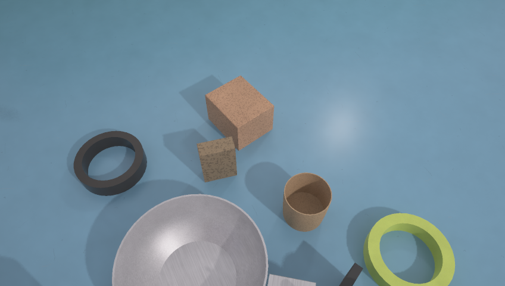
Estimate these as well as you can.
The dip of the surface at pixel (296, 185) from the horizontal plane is 88 deg.
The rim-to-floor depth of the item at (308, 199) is 4.9 cm.
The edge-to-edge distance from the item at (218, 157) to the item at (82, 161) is 8.5 cm.
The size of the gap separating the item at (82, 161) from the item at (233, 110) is 11.6 cm.
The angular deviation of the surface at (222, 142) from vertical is 90 deg.
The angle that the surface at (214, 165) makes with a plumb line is 0 deg.
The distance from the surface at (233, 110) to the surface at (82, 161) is 23.1 cm.
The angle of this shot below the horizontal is 54 deg.
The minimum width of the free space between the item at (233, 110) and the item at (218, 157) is 2.4 cm.
